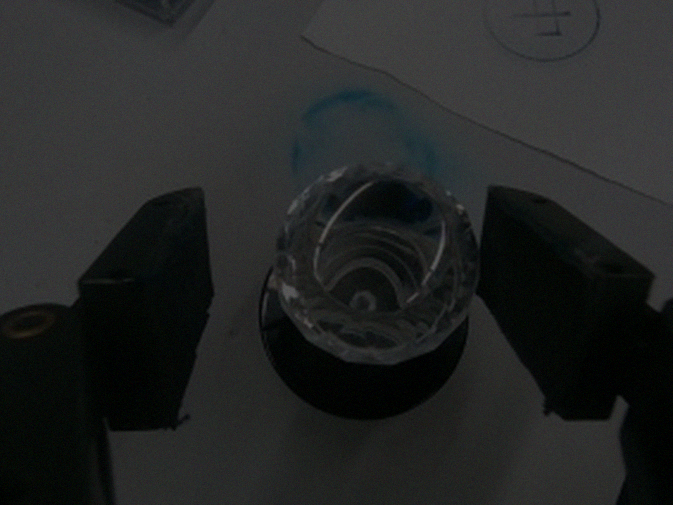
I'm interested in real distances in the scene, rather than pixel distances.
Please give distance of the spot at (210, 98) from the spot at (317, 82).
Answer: around 1.4 in
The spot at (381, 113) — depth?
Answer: around 6.8 in
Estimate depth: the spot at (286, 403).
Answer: around 5.6 in
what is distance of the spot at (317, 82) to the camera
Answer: around 6.9 in
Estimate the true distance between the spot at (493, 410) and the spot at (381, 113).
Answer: around 3.9 in
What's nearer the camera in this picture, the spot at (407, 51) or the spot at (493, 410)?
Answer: the spot at (493, 410)
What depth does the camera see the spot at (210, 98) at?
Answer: around 6.9 in
